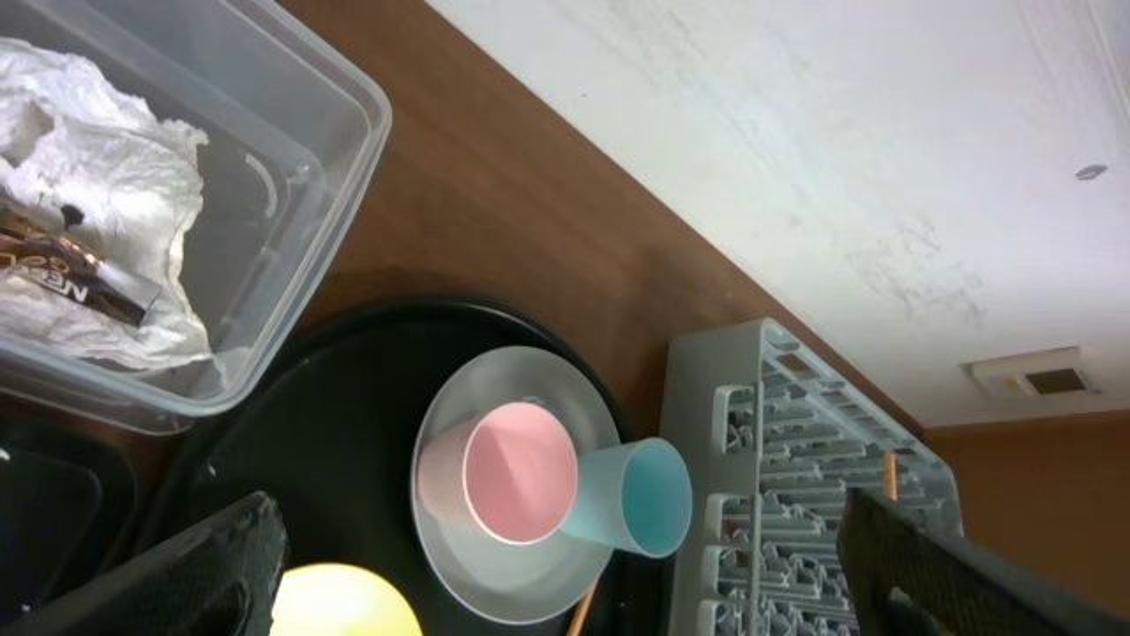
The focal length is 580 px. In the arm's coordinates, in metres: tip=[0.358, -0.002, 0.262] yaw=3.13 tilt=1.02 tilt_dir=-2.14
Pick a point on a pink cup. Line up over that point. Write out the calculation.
Pink cup: pixel (497, 476)
Going straight down, the gripper lands at: (212, 523)
Gap right in the image ≈ 0.130 m
Gap up in the image ≈ 0.029 m
Image right, in the arm's axes = (cos(yaw), sin(yaw)) = (cos(3.13), sin(3.13)) = (-1.000, 0.012)
Image up, in the arm's axes = (-sin(yaw), cos(yaw)) = (-0.012, -1.000)
Move = gap right × image right + gap up × image up = 0.130 × (-1.000, 0.012) + 0.029 × (-0.012, -1.000) = (-0.130, -0.027) m
Target = tip + move = (0.358, -0.002) + (-0.130, -0.027) = (0.228, -0.029) m
Distance to move = √((-0.130)² + (-0.027)²) = 0.133 m
Lined up to begin with (within 0.02 m)? 0.133 ≥ 0.02, so no
